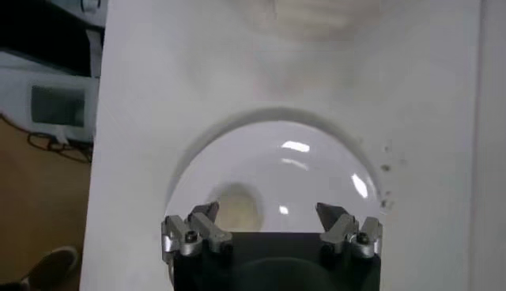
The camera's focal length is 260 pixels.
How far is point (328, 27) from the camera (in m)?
0.405
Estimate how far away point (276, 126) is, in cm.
37.1
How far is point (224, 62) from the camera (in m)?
0.387
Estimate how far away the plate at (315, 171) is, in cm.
37.0
